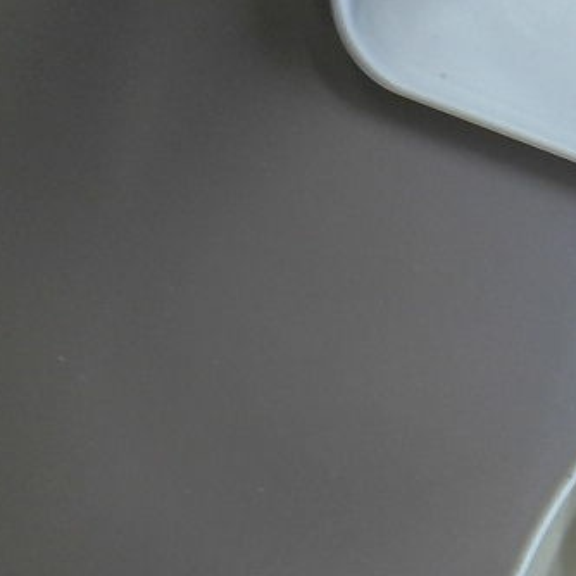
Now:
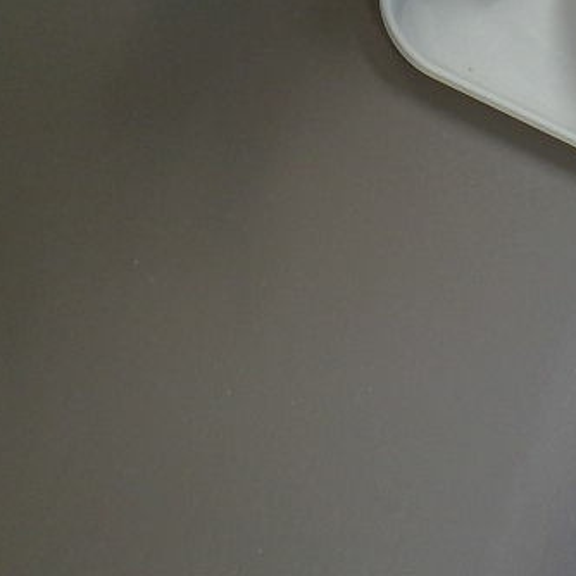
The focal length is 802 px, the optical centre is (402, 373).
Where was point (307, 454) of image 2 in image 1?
[291, 548]
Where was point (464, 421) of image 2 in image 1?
[458, 485]
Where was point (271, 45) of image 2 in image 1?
[203, 75]
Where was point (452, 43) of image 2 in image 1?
[421, 47]
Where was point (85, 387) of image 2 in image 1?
[30, 518]
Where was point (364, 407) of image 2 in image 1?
[349, 488]
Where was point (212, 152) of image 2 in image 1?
[146, 220]
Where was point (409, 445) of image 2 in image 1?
[401, 520]
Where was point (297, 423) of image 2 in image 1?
[277, 517]
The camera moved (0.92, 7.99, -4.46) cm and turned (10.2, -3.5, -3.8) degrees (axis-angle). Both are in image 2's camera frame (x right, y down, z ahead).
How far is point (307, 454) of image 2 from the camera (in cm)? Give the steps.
In image 1: (291, 548)
Lens distortion: small
Without the rotation = (291, 548) rotated by (-10.2, 3.5, 3.8) degrees = (319, 697)
Shift in y = 697 - 454 = 243 px
Pixels from centre = 697 - 373 = 324 px
Depth = (focal length × move down - pixels from centre × move ahead) / shift = (802 × 7.99 - 324 × (-4.46)) / 243 = (6407.98 - (-1445.04)) / 243 = 7853.02 / 243 = 32.3 cm
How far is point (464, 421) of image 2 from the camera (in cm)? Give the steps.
In image 1: (458, 485)
Lens distortion: small
Without the rotation = (458, 485) rotated by (-10.2, 3.5, 3.8) degrees = (498, 642)
Shift in y = 642 - 421 = 221 px
Pixels from centre = 642 - 373 = 269 px
Depth = (focal length × move down - pixels from centre × move ahead) / shift = (802 × 7.99 - 269 × (-4.46)) / 221 = (6407.98 - (-1199.74)) / 221 = 7607.72 / 221 = 34.4 cm
